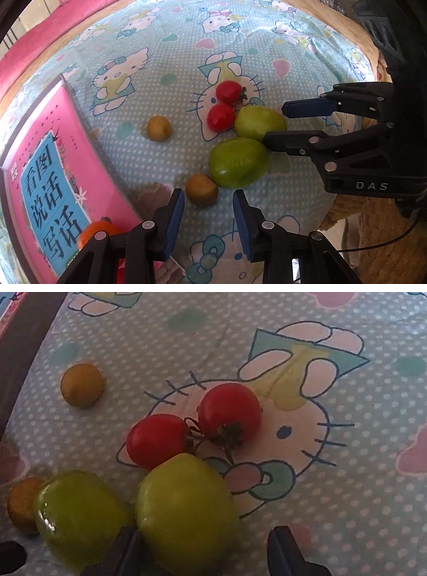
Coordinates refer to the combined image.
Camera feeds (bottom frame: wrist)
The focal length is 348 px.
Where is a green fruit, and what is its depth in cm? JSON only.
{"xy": [186, 513], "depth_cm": 11.9}
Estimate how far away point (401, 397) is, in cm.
14.9
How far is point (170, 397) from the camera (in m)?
0.179
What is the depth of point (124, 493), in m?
0.160
